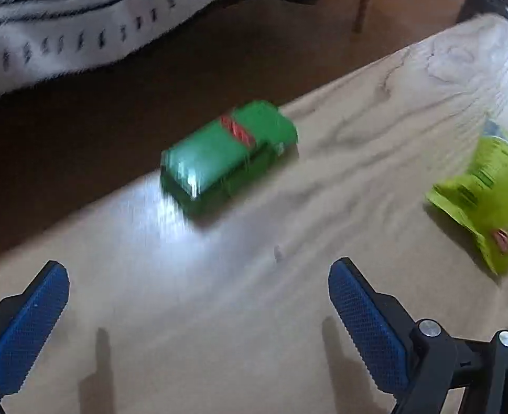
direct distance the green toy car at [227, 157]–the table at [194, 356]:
0.093 metres
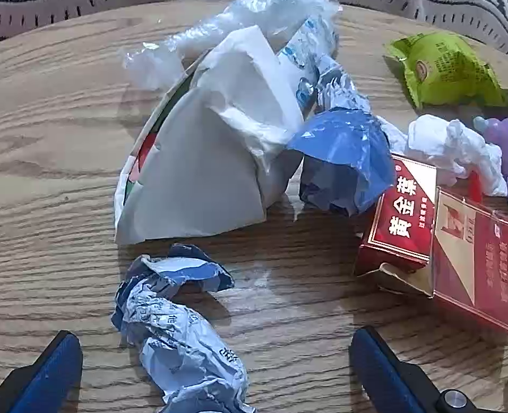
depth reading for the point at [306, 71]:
0.182 metres
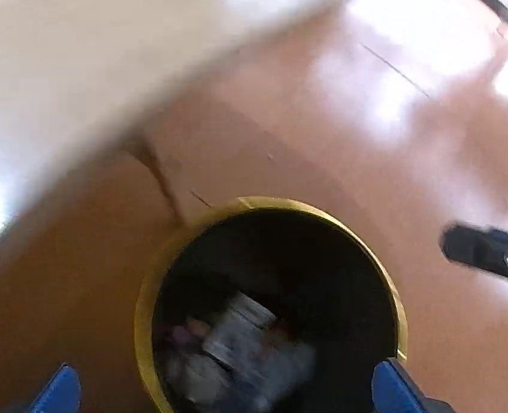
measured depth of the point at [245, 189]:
0.682 metres
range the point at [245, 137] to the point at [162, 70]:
0.612 metres
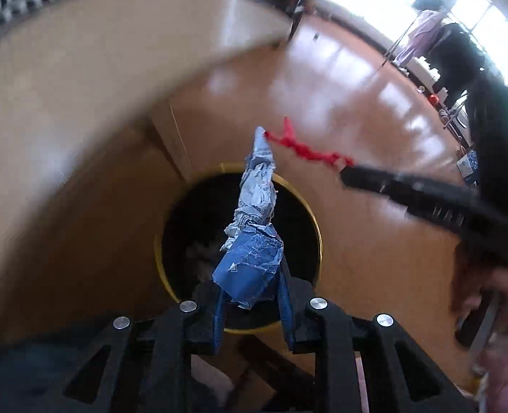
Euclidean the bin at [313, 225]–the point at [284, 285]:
0.286 metres
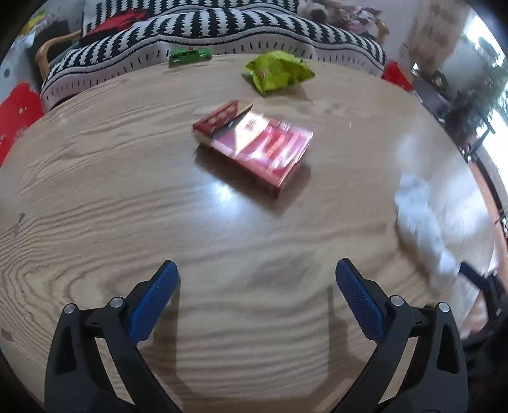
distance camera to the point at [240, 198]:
0.149 metres
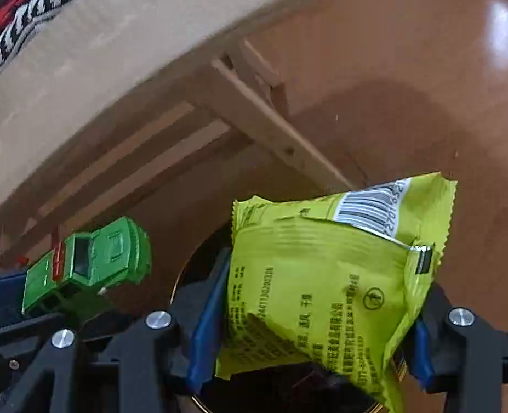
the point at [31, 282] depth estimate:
0.152 metres
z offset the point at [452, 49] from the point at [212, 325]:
0.563 metres
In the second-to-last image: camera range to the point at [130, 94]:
0.209 metres
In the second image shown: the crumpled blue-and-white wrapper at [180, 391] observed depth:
0.083 metres
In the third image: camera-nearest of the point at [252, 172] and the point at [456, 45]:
the point at [252, 172]
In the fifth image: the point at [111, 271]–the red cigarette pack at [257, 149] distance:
0.144 metres
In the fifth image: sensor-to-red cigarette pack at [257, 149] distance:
0.141 metres
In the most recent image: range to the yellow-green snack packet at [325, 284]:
0.088 metres
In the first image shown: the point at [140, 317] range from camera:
0.136 metres
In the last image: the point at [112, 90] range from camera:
0.231 metres
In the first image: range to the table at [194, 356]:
0.132 metres
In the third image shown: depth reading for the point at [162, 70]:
0.138 metres
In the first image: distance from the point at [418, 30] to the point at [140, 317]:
1.480 metres
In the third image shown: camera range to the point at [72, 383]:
0.097 metres
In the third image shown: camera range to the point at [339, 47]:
1.047 metres
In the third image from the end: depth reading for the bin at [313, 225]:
0.365 metres
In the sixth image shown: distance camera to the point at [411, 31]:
0.723 metres
